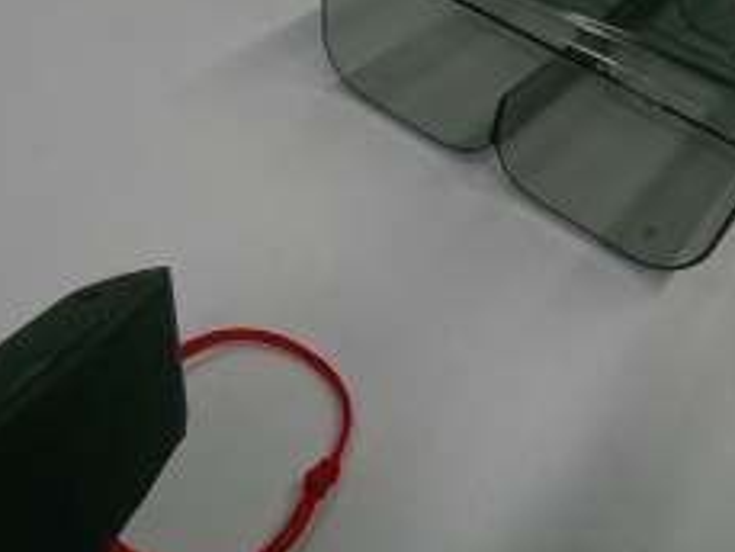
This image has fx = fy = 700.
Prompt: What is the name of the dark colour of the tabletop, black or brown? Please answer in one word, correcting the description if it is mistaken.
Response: White

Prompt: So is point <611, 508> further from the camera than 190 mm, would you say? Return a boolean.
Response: false

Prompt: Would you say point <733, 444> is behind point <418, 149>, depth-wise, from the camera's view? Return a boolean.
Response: false

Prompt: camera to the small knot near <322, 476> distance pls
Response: Looks like 134 mm.

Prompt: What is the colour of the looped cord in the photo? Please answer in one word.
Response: Red

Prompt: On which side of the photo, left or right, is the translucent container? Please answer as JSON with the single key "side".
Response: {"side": "right"}

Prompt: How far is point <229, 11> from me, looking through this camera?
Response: Roughly 231 mm.

